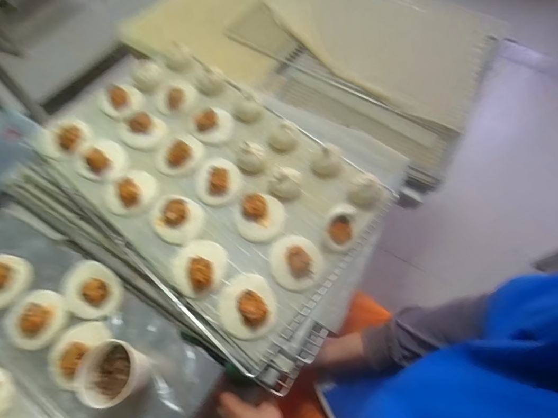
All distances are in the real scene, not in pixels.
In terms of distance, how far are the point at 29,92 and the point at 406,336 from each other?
2551mm

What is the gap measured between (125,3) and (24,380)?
2.464 m

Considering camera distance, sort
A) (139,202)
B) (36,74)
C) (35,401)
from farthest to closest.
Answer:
(36,74), (139,202), (35,401)

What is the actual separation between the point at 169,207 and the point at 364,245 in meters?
0.334

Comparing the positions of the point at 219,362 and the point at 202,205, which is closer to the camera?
the point at 219,362

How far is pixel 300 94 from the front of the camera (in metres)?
0.734

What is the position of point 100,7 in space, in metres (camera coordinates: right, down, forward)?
(-1.238, -1.403, 2.240)

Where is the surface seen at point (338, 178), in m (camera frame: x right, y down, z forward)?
(0.107, -0.056, 0.581)

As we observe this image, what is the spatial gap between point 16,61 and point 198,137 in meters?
2.101

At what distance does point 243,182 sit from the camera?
588 millimetres

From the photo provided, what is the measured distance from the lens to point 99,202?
54.9 centimetres

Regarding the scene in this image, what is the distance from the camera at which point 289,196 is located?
1.844 feet

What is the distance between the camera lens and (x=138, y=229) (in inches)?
21.01

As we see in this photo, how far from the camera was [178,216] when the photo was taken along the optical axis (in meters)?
0.527

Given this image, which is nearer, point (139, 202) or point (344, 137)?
point (139, 202)

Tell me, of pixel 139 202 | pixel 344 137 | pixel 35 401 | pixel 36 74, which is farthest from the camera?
pixel 36 74

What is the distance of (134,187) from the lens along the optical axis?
1.768 ft

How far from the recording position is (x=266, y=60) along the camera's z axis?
766mm

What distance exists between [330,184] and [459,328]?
11.85 inches

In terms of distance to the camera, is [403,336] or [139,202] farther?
[139,202]

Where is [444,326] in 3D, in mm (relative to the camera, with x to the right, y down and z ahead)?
(215, 153, 418)

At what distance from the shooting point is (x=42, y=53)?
197.9 centimetres

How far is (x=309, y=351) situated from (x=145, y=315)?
0.267 meters
